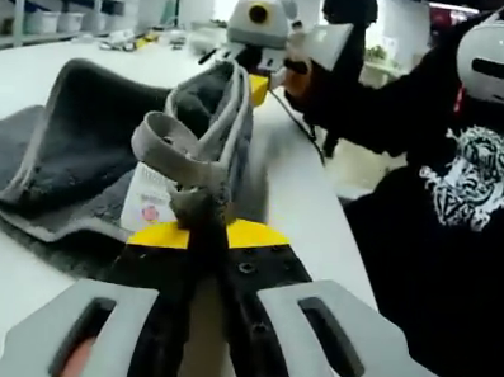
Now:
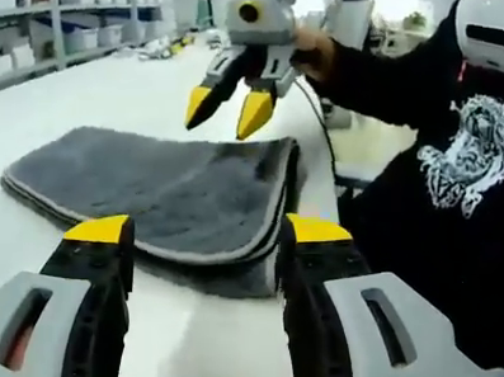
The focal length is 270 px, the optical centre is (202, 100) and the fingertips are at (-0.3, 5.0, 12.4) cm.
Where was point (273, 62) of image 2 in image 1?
[268, 61]
